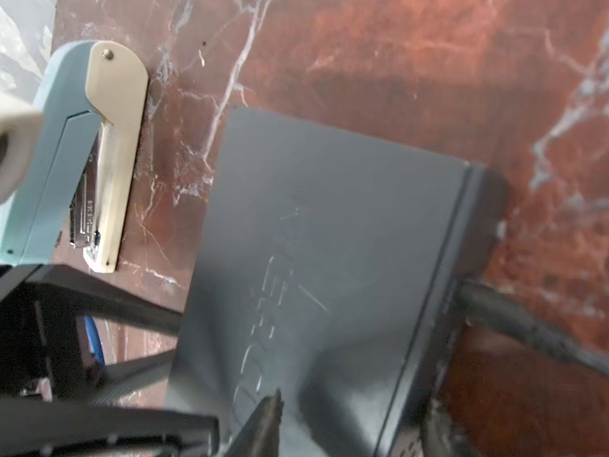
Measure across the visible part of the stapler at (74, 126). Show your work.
Actual span ≈ 12.8 cm
Edge pixels: (54, 247), (90, 41)
Span in the image = sqrt((90 - 54)^2 + (247 - 41)^2) = 209 px
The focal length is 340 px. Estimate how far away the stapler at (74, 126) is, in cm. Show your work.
Distance from the camera = focal length * actual span / span in the image = 340 * 12.8 / 209 = 20.8 cm
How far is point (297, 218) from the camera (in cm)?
10.7
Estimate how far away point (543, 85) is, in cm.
9.0
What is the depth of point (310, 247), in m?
0.103
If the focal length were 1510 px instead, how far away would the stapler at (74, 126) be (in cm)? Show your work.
Distance from the camera = focal length * actual span / span in the image = 1510 * 12.8 / 209 = 92.5 cm
